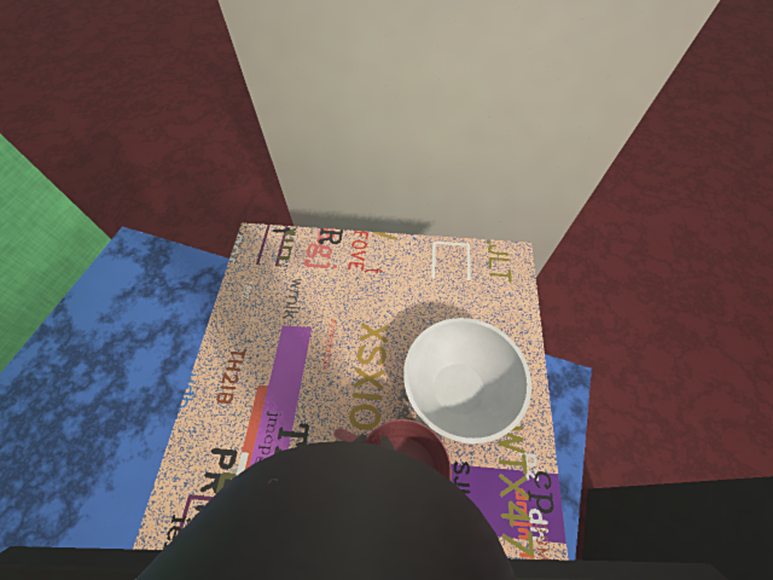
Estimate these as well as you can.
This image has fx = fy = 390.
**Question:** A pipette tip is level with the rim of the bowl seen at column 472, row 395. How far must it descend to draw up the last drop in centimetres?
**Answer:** 4.7 centimetres

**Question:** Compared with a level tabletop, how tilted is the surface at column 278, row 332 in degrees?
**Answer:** 0 degrees

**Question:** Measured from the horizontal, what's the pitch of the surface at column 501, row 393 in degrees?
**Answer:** 49 degrees

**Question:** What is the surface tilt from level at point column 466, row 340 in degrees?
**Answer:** 56 degrees

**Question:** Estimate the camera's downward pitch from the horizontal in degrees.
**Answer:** 61 degrees

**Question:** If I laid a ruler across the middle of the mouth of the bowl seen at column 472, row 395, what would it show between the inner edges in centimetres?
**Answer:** 11.0 centimetres

